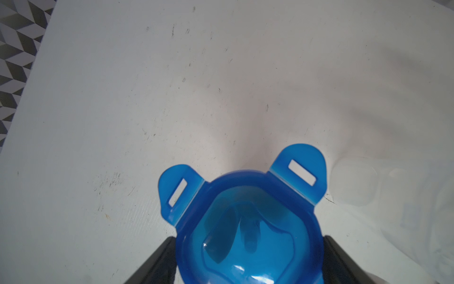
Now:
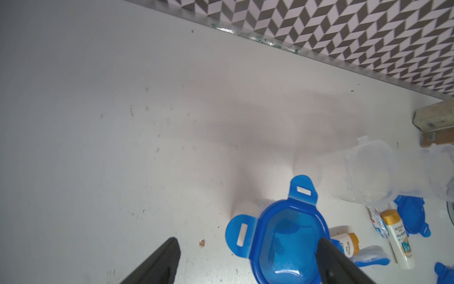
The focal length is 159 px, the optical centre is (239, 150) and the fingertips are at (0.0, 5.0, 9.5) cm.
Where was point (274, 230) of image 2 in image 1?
[227, 211]
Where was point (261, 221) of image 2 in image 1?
[207, 186]
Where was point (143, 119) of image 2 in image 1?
[181, 41]
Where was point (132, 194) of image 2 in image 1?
[149, 114]
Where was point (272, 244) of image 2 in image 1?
[217, 228]
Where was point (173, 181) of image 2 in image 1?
[187, 118]
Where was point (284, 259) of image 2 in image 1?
[234, 262]
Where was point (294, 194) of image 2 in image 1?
[281, 170]
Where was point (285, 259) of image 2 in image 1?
[235, 263]
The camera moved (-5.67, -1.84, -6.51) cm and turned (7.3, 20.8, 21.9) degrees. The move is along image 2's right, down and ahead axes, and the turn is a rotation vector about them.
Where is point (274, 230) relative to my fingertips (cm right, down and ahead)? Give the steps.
Match in image 1: (227, 211)
Lens distortion: small
Corrected for the turn = (227, 211) rotated by (-7.3, -20.8, -21.9) degrees = (196, 253)
Shift in x = 196 − 274 = -78 px
Pixels from centre = 196 − 239 = -43 px
Depth = (focal length × move right − pixels from centre × move ahead) / shift = (159 × (-5.67) − (-43) × (-6.51)) / (-78) = (-901.53 − 279.93) / (-78) = -1181.46 / (-78) = 15.1 cm
Right of the camera ≈ 3.3 cm
Down from the camera ≈ 7.0 cm
Offset = (right, down, depth) − fingertips = (3.3, 7.0, 15.1) − (0.0, 5.0, 9.5) = (3.3, 2.0, 5.6) cm
Would the fingertips close on that exact spot? no
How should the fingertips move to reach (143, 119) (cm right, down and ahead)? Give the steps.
Match in image 1: (181, 41)
Lens distortion: small
Corrected for the turn = (181, 41) rotated by (-7.3, -20.8, -21.9) degrees = (66, 89)
Shift in x = 66 − 143 = -77 px
Pixels from centre = 66 − 239 = -173 px
Depth = (focal length × move right − pixels from centre × move ahead) / shift = (159 × (-5.67) − (-173) × (-6.51)) / (-77) = (-901.53 − 1126.23) / (-77) = -2027.76 / (-77) = 26.3 cm
Right of the camera ≈ -15.9 cm
Down from the camera ≈ -5.0 cm
Offset = (right, down, depth) − fingertips = (-15.9, -5.0, 26.3) − (0.0, 5.0, 9.5) = (-15.9, -10.0, 16.8) cm
Would the fingertips close on that exact spot? no
